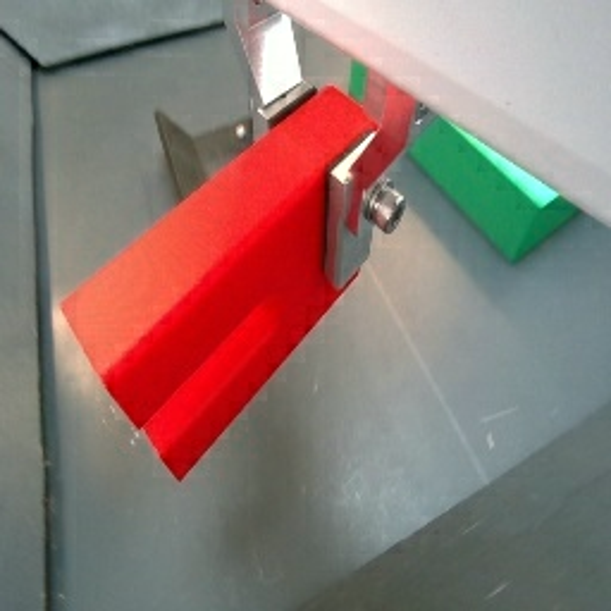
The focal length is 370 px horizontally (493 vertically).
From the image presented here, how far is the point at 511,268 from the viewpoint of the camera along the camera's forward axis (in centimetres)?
30.7

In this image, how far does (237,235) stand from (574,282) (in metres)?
0.309

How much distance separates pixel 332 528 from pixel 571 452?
0.147 meters

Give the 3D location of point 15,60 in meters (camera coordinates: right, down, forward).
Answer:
(-0.323, -0.209, 0.421)

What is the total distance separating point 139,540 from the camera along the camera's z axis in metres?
0.215

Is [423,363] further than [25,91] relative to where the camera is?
No

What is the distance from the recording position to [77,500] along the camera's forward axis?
0.740 ft

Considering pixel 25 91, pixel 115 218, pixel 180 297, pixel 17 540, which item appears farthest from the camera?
pixel 25 91

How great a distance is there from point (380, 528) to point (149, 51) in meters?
0.479

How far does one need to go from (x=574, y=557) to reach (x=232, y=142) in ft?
1.138

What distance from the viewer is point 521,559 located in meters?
0.172

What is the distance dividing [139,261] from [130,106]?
1.213ft

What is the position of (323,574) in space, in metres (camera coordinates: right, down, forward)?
(0.014, 0.113, 0.208)

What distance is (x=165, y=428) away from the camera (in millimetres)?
125

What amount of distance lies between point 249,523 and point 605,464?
20.2 centimetres

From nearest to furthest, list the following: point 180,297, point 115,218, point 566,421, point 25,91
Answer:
point 180,297 < point 566,421 < point 115,218 < point 25,91

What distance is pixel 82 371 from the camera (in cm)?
26.5

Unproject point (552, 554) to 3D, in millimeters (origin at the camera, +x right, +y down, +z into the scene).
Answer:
(116, 86, 169)

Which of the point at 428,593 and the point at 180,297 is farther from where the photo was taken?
the point at 428,593

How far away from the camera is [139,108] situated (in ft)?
1.339

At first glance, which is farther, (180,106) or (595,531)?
(180,106)

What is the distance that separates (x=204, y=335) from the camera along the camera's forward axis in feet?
0.367

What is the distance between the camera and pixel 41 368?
26.6 centimetres
